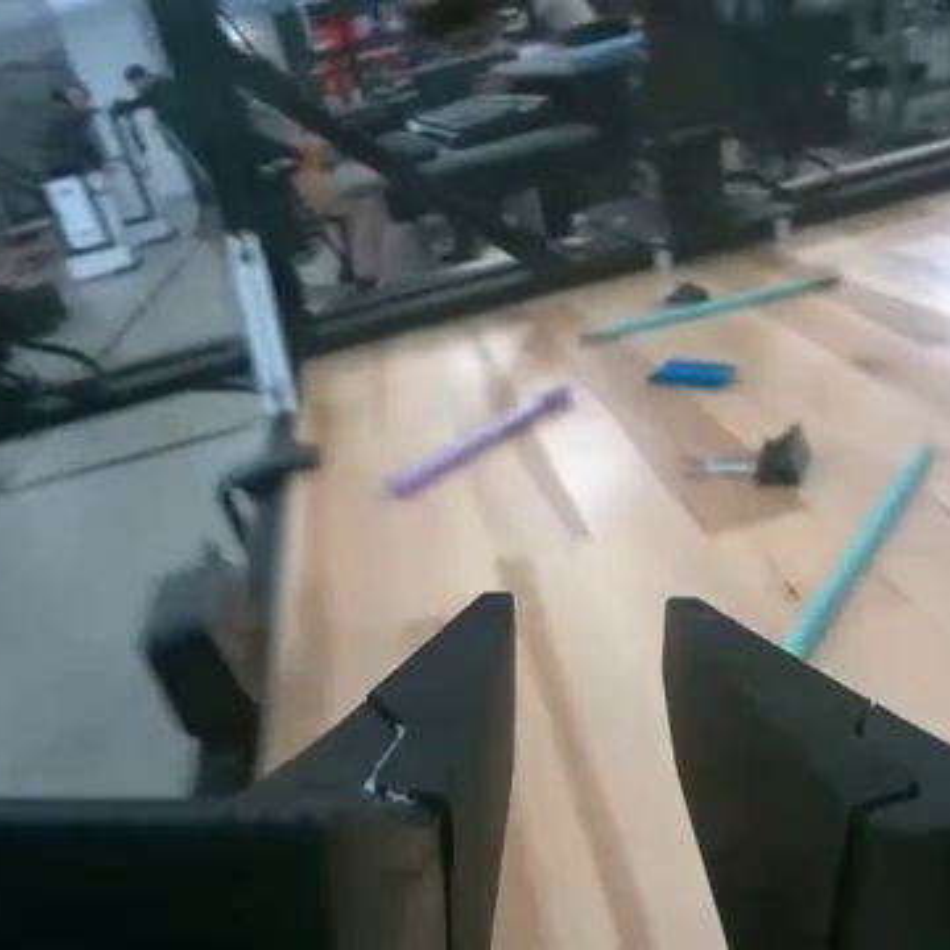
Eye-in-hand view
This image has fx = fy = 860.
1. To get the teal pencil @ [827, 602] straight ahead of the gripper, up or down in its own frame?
down
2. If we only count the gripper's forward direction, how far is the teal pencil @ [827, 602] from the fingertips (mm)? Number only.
174
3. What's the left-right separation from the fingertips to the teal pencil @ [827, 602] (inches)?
4.0 to the right
